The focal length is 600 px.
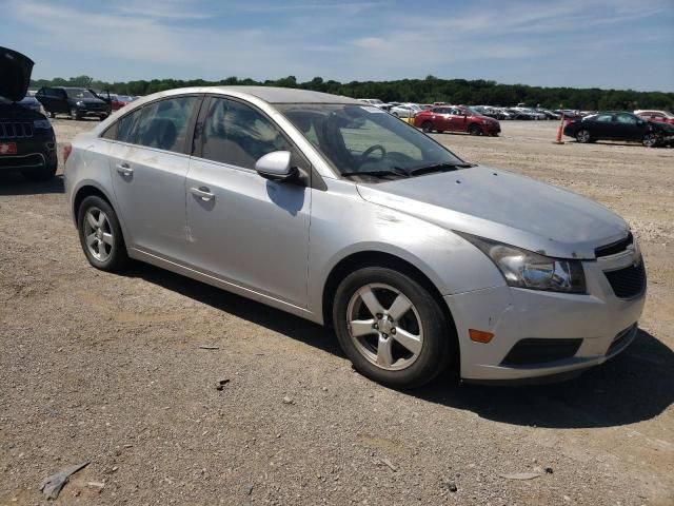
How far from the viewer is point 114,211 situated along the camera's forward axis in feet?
16.2

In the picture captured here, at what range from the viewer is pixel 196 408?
3188 millimetres

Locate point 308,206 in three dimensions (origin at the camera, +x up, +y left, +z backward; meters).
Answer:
(0.28, 0.18, -3.61)

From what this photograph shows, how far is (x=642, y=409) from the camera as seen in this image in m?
3.34

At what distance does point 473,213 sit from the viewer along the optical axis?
3205 millimetres

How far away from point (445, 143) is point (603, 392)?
67.9 ft

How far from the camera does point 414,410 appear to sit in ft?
10.6

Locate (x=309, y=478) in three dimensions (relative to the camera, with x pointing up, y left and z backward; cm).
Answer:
(-100, 12, -265)

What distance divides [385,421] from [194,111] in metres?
2.70

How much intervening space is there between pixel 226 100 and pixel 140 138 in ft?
3.19

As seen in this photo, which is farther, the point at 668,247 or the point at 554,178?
the point at 554,178

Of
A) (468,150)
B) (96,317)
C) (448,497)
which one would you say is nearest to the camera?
(448,497)

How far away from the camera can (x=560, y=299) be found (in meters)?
2.96

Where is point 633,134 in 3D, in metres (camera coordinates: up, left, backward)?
(4.95, -12.39, -24.91)

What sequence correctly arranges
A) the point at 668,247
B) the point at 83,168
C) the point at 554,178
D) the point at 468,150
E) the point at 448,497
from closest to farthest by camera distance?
the point at 448,497 → the point at 83,168 → the point at 668,247 → the point at 554,178 → the point at 468,150

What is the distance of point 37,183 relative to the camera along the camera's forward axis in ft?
33.0

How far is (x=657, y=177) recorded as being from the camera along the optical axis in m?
13.4

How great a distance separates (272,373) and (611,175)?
12042 mm

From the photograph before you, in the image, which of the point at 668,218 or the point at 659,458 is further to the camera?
the point at 668,218

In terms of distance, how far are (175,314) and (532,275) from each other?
2.68 m

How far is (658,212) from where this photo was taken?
8875 mm

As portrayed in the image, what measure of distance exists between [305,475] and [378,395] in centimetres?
82
